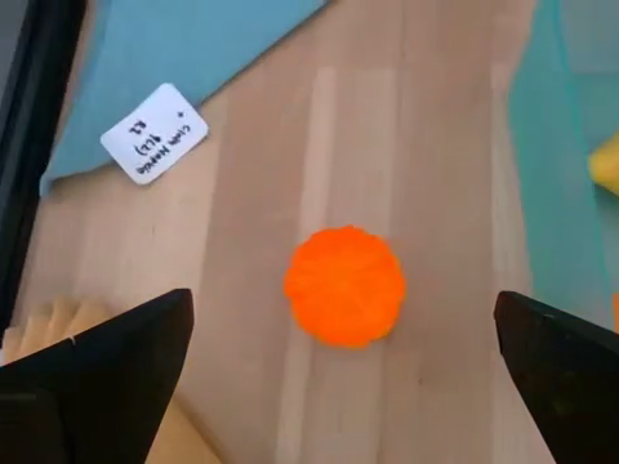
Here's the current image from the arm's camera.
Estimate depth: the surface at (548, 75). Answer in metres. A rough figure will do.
around 0.16 m

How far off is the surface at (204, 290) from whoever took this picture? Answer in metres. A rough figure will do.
around 0.20 m

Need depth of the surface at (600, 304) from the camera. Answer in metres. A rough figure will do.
around 0.14 m

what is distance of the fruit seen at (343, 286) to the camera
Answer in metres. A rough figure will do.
around 0.16 m

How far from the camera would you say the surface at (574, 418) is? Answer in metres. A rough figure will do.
around 0.08 m

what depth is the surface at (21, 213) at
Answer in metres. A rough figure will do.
around 0.22 m

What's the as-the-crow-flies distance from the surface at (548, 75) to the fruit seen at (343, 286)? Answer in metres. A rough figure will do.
around 0.11 m

